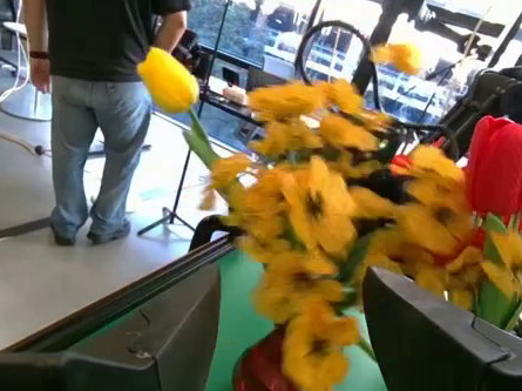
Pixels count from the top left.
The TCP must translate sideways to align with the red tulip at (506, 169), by 9.8 centimeters to the right.
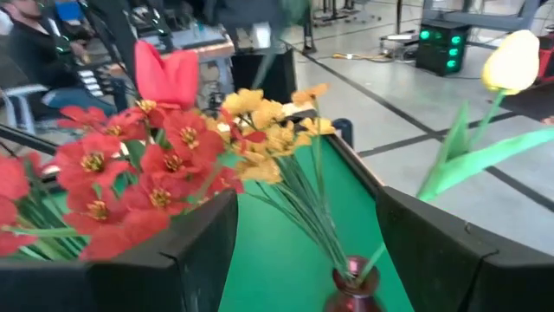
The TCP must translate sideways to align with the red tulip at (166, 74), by 8.5 centimeters to the left.
